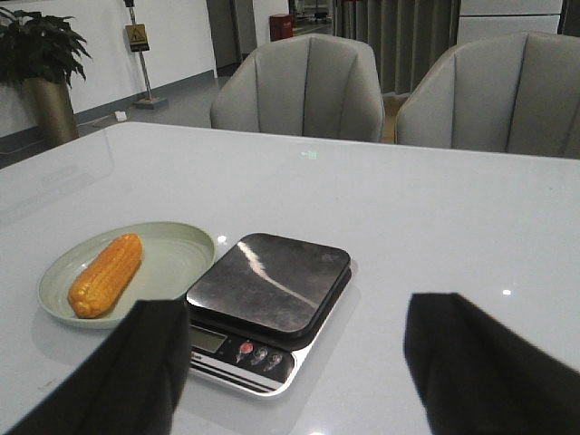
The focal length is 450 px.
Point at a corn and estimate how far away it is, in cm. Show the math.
Pixel: (100, 285)
Edge pixels: (92, 261), (121, 289)
Size in pixels = sqrt((121 - 92)**2 + (289 - 261)**2) = 40 px
True size ~ 4.5 cm
Distance = focal length * true size / size in pixels = 450 * 4.5 / 40 = 50.6 cm
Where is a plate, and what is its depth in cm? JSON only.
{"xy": [178, 249], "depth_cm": 57.3}
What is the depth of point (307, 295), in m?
0.43
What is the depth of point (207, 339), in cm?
40.6
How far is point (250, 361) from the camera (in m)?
0.38
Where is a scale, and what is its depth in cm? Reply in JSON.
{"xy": [260, 307], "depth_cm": 41.8}
